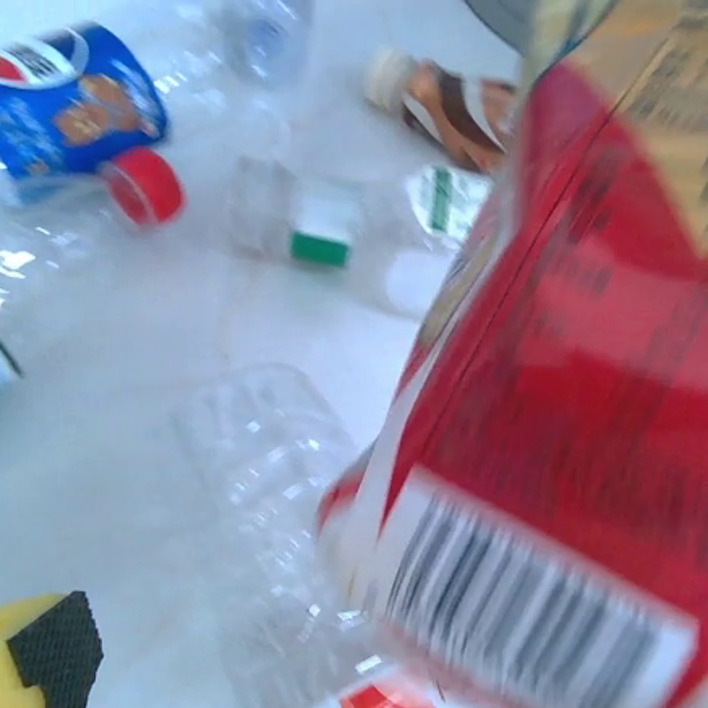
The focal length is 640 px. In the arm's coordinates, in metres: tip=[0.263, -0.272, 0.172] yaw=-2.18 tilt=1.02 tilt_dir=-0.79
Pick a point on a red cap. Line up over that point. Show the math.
Red cap: pixel (143, 182)
Spot straight below the gripper: (306, 693)
Error right in the picture ~ -0.079 m
Error up in the picture ~ 0.189 m
Picture right, in the arm's axes = (cos(yaw), sin(yaw)) = (cos(-2.18), sin(-2.18)) = (-0.572, -0.820)
Picture up, in the arm's axes = (-sin(yaw), cos(yaw)) = (0.820, -0.572)
Move = error right * picture right + error up * picture up = -0.079 * (-0.572, -0.820) + 0.189 * (0.820, -0.572) = (0.200, -0.043) m
New position = tip + move = (0.263, -0.272) + (0.200, -0.043) = (0.463, -0.315) m
Distance to move = sqrt(0.200**2 + (-0.043)**2) = 0.205 m
Lined up before the move (within 0.02 m)? 0.205 >= 0.02, so no
